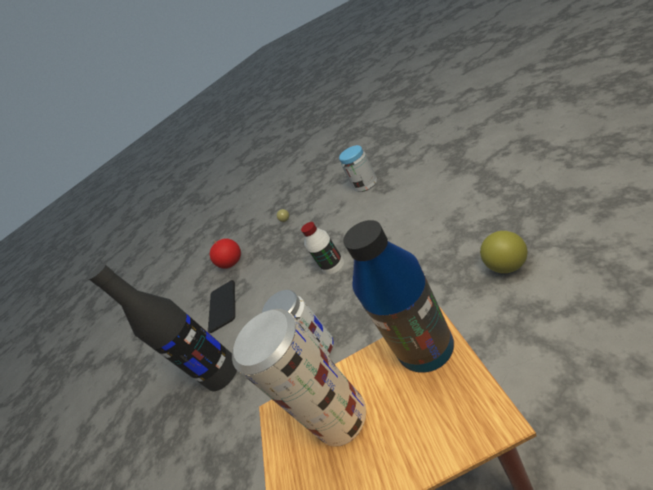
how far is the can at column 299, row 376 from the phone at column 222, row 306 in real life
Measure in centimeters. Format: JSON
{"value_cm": 63.8}
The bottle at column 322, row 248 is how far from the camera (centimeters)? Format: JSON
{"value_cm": 70.7}
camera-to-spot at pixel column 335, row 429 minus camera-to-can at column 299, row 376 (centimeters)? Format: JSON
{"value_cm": 4.0}
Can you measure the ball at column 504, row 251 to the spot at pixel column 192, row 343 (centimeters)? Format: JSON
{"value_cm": 51.8}
